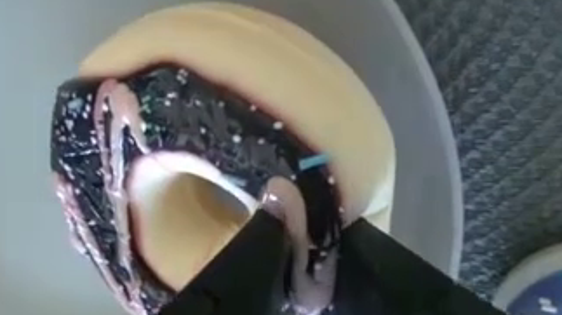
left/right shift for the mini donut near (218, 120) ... Left: 1.7 cm
